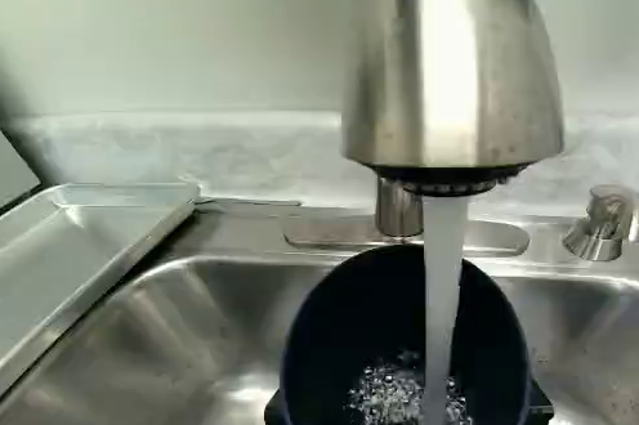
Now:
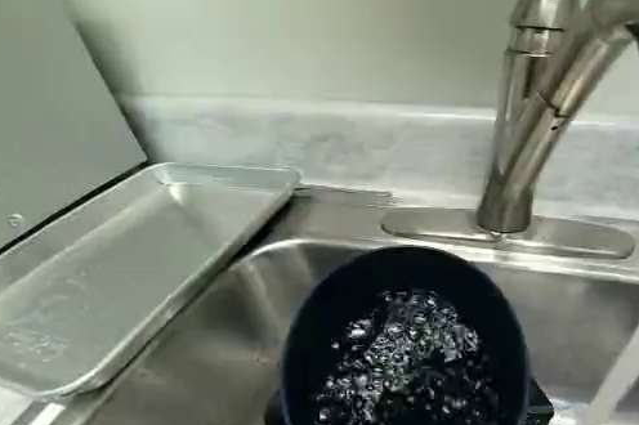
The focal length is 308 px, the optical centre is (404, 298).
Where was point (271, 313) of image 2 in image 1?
[173, 337]
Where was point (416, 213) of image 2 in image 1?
[319, 222]
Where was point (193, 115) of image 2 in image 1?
[85, 133]
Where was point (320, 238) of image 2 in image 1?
[221, 254]
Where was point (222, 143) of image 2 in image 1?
[119, 160]
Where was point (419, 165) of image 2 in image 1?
[325, 172]
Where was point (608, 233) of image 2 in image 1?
[507, 230]
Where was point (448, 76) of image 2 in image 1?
[341, 82]
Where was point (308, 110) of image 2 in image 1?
[203, 121]
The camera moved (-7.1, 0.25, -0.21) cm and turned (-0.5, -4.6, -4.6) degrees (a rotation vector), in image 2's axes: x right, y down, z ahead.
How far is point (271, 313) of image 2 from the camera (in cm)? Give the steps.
Same point in image 1: (173, 337)
Lens distortion: small
With the camera's turn undone = (173, 337) rotated by (0.5, 4.6, 4.6) degrees = (208, 316)
Disparity in x = 208 - 271 = -63 px
Pixels from centre = 208 - 404 = -196 px
Depth = (focal length * move right - pixels from centre * move ahead) / disparity = (308 * (-7.1) - (-196) * (-0.21)) / (-63) = (-2186.8 - 41.16) / (-63) = -2227.96 / (-63) = 35.4 cm
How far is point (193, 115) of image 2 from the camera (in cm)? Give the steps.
Same point in image 1: (85, 133)
Lens distortion: too large to triangulate
Depth by eye: about 40.1 cm
